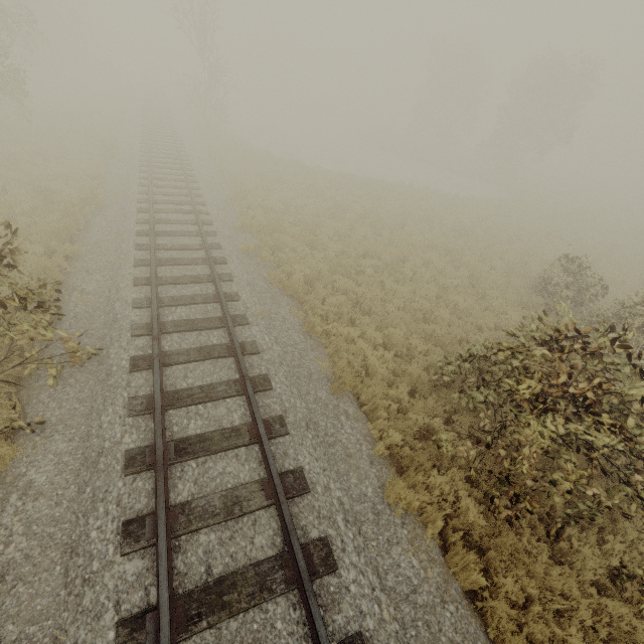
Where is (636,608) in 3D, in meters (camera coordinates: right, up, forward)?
(4.58, -4.17, 4.69)

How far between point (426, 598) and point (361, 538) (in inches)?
40.9

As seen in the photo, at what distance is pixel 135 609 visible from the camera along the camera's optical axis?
3.59m

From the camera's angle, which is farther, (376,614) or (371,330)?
(371,330)

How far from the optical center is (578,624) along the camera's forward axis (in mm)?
4473

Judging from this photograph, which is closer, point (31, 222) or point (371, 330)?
point (371, 330)

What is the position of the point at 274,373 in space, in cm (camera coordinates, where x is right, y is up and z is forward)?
(-100, -108, 671)

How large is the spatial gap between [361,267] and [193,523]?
1014cm

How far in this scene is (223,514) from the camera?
4.44m

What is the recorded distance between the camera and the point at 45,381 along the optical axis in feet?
19.0

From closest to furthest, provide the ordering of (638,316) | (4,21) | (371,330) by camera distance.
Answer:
(371,330) < (638,316) < (4,21)

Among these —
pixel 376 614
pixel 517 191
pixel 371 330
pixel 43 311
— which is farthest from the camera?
pixel 517 191

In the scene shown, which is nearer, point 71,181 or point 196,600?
point 196,600

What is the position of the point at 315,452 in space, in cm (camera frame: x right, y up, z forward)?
(-11, -224, 554)

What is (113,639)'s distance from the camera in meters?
3.38

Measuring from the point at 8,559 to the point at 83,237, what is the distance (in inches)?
360

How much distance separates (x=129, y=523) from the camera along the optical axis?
416 centimetres

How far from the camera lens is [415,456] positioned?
6.27 metres

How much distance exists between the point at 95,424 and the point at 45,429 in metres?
0.70

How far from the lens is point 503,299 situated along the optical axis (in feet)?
38.9
